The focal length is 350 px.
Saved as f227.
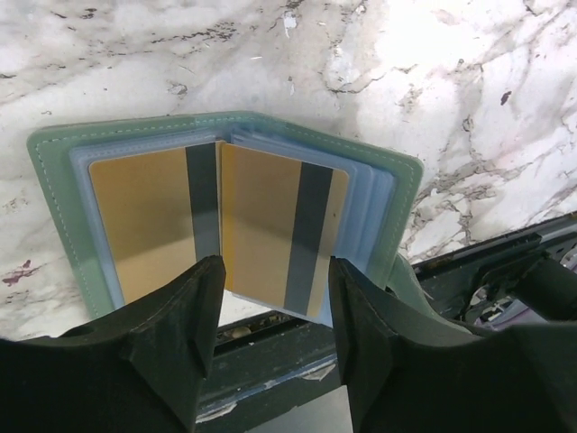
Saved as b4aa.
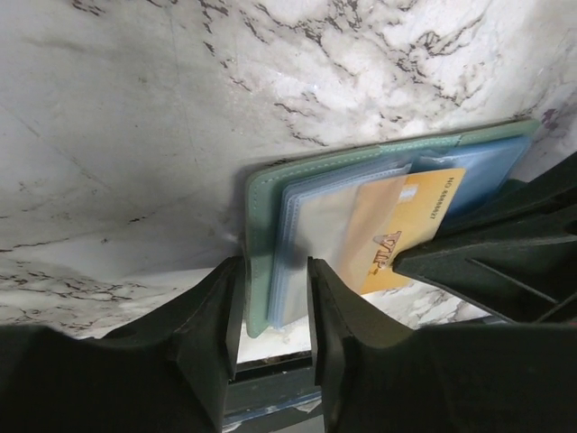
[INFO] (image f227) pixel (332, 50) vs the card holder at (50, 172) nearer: card holder at (50, 172)
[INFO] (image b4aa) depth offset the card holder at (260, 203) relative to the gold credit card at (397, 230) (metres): -0.040
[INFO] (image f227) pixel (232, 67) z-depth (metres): 0.142
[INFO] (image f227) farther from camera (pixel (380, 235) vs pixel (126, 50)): pixel (380, 235)
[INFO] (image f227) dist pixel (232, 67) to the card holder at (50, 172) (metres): 0.080
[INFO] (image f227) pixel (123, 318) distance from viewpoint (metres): 0.081
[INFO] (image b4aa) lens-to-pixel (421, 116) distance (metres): 0.145
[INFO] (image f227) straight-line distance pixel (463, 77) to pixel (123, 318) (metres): 0.217
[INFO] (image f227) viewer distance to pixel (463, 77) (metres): 0.206
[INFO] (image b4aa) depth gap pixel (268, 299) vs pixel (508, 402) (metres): 0.142
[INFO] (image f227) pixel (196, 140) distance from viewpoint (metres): 0.143
